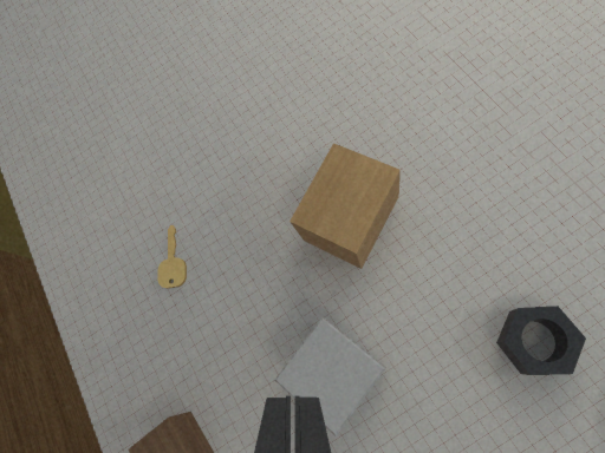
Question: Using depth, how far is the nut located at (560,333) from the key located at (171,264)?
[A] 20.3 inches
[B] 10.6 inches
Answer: B

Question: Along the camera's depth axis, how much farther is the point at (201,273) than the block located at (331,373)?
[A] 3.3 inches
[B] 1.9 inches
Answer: A

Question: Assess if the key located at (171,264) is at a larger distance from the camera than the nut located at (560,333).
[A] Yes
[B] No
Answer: A

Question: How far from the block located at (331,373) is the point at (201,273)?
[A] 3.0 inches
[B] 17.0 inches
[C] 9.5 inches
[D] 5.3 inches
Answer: D

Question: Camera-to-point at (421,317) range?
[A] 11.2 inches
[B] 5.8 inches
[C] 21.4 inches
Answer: A

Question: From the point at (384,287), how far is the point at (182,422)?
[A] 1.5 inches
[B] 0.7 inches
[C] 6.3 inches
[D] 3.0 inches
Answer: C

